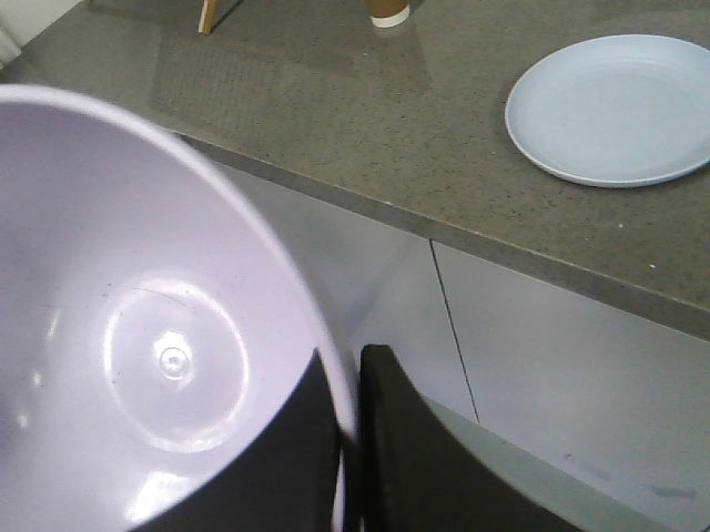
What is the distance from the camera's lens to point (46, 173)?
13.1 centimetres

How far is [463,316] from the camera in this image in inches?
29.45

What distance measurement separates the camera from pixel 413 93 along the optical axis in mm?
706

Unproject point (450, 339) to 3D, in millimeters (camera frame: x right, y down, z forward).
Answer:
(138, 129, 846)

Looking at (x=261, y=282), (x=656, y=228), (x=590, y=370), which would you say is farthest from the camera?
(x=590, y=370)

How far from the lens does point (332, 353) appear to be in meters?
0.109

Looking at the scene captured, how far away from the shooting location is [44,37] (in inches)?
45.09

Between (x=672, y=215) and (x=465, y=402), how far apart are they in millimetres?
655

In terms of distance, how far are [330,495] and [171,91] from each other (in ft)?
2.995

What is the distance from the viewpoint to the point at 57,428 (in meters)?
0.157

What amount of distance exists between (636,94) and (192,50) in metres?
0.701

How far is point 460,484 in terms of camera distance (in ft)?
0.223

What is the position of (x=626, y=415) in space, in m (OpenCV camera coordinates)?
(0.332, 0.199, 0.698)

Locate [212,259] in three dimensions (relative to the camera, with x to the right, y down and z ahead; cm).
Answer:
(-3.8, 0.1, 14.0)

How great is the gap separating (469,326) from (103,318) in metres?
0.649

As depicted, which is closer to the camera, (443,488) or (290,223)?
(443,488)

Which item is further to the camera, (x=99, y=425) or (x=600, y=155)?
(x=600, y=155)

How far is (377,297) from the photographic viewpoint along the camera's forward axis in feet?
2.887

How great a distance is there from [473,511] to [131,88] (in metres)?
0.996

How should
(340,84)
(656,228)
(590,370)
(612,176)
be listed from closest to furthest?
(656,228) → (612,176) → (590,370) → (340,84)

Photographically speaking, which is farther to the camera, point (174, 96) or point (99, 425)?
point (174, 96)

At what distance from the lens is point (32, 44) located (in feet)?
3.740

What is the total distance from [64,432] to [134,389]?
0.89 inches
